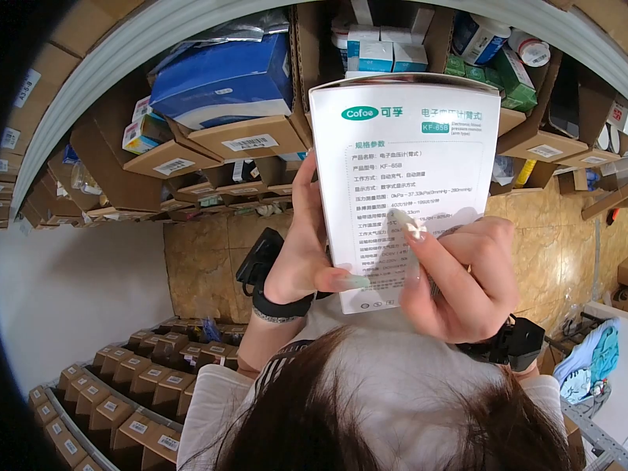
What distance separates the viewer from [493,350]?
14.0cm

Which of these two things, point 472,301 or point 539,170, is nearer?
point 472,301

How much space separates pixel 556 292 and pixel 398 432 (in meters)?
2.114

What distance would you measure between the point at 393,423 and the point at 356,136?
0.608 feet

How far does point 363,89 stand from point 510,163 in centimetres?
57.6

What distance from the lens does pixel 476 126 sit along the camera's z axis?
0.323 ft

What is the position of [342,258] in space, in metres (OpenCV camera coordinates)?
(0.018, 0.015, 0.154)

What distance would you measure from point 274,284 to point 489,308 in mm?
172

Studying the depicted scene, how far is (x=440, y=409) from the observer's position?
126 mm

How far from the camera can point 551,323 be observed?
1145 mm

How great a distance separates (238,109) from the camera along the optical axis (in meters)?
0.224

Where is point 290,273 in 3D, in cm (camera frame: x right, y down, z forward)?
(-2.0, 3.2, 19.9)

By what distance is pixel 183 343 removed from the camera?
99.5cm

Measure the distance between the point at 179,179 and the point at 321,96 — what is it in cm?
62.5

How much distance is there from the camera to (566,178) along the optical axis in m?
0.997

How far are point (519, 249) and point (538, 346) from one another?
161.0 centimetres

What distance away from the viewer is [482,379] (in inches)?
5.32

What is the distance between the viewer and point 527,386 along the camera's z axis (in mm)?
147

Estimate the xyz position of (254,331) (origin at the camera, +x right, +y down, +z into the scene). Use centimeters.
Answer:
(-7.4, 11.2, 26.7)
